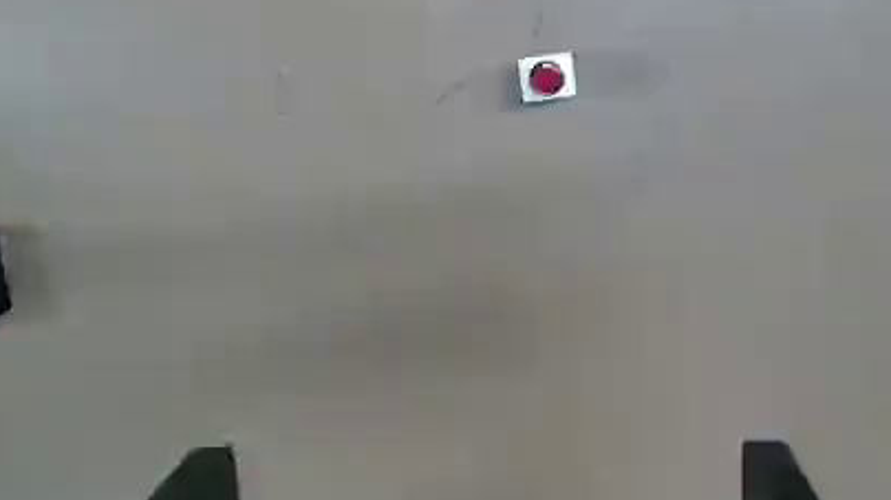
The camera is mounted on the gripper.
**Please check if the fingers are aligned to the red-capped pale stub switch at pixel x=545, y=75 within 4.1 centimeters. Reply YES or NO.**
NO

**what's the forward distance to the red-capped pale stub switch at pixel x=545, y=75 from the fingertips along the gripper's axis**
~16.7 inches

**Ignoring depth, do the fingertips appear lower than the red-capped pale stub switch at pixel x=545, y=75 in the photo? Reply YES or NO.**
YES

